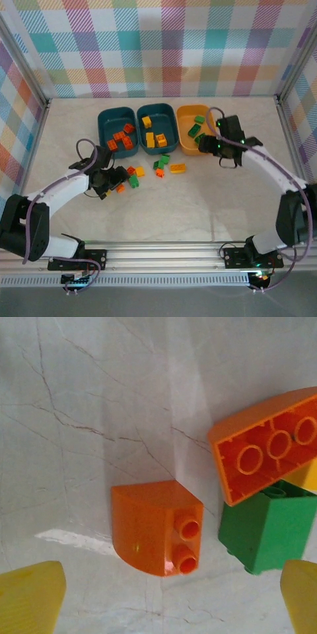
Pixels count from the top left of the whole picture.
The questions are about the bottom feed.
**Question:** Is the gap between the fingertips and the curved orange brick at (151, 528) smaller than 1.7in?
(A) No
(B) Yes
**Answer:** B

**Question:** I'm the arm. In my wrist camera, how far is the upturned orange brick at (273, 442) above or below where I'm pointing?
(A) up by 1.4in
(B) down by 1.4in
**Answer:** A

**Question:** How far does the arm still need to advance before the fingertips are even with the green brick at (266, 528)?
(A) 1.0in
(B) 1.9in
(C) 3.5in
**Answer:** A

